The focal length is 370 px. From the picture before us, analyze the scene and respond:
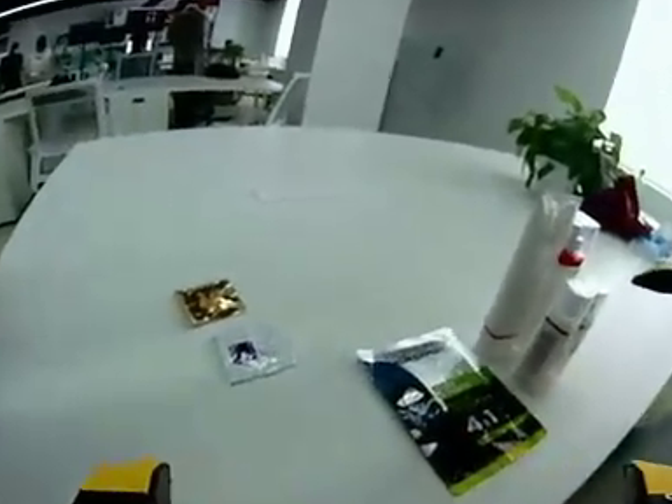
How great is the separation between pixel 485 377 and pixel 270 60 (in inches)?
207.96

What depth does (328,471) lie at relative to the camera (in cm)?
23.1

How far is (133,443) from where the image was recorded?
8.76 inches

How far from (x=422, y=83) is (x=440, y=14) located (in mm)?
765

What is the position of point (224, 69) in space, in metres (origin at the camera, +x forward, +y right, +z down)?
(2.780, -0.985, -1.555)

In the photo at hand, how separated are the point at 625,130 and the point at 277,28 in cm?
476.1

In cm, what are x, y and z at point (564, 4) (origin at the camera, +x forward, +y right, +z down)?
(197.1, 159.7, -200.8)

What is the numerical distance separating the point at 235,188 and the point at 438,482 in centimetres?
57.3

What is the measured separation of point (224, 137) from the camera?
3.219ft

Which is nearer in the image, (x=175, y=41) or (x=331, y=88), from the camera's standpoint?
(x=331, y=88)

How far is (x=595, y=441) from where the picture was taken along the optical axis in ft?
0.845

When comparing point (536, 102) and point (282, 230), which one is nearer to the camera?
point (282, 230)

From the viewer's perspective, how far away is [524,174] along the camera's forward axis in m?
1.254

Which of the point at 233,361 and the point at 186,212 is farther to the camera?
the point at 186,212

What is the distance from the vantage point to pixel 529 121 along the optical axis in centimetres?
99.4

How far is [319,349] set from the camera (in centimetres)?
34.0

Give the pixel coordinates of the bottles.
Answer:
(546, 303)

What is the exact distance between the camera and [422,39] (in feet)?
10.604
